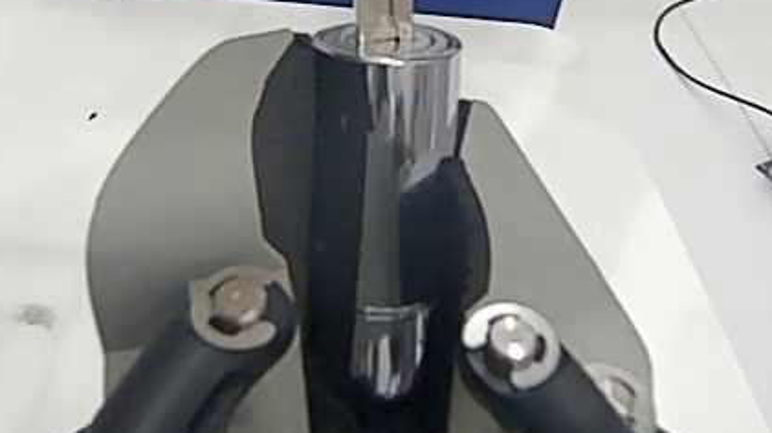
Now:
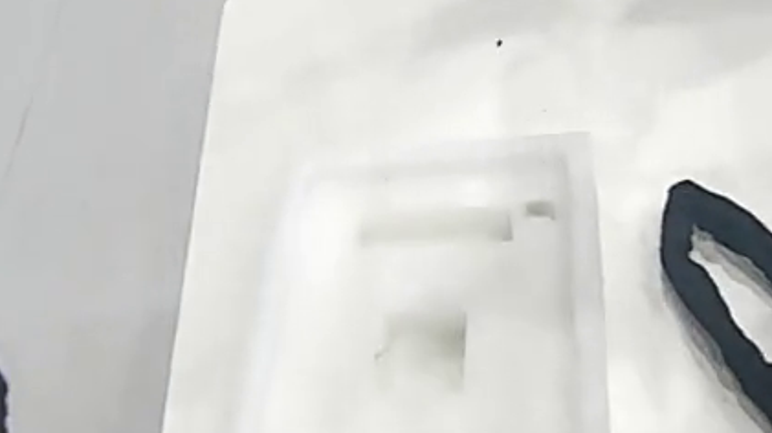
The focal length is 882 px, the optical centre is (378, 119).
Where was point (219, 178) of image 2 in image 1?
out of view
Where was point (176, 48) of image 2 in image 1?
out of view
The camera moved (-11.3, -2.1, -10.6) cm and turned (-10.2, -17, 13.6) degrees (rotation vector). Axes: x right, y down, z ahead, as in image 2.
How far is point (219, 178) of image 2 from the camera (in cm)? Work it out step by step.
Match in image 1: out of view, so can't triangulate
Estimated depth ≈ 64.4 cm
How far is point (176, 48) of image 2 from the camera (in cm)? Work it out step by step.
Match in image 1: out of view, so can't triangulate
Estimated depth ≈ 170.8 cm
